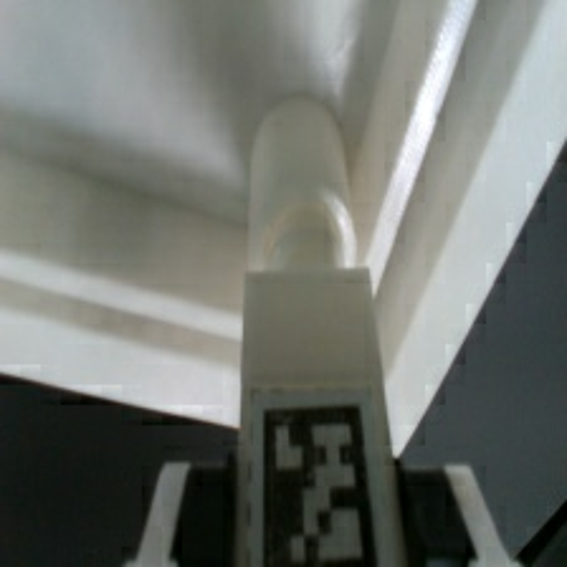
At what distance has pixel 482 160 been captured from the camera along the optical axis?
0.360 ft

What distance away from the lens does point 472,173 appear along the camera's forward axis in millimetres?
111

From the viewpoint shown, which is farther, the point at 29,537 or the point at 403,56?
the point at 29,537

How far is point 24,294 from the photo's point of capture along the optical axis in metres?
0.13

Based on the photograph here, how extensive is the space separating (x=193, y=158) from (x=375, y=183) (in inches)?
2.43

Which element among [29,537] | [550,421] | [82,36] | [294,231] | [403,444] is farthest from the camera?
[29,537]

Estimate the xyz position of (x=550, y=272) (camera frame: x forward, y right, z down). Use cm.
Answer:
(17.0, 11.1, -0.2)

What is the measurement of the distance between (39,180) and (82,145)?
0.051 feet

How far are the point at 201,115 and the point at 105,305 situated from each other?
0.05 m

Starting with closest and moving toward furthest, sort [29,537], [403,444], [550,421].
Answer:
[403,444], [550,421], [29,537]

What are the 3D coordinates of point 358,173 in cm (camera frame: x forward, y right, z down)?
(13.9, 2.5, -2.1)

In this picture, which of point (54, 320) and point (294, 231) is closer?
point (294, 231)

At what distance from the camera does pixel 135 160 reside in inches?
5.37

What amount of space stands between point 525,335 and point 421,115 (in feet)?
0.35

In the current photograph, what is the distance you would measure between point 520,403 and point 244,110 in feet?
0.55

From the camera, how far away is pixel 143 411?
19.8cm

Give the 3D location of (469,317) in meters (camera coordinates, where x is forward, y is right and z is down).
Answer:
(0.135, 0.061, 0.007)

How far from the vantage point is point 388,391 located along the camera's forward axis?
150 mm

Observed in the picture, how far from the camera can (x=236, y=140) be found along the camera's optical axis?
135 millimetres

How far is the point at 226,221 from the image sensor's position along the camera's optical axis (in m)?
0.15

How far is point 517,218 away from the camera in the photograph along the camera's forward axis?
11.8cm

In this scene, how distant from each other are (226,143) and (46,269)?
0.197 ft
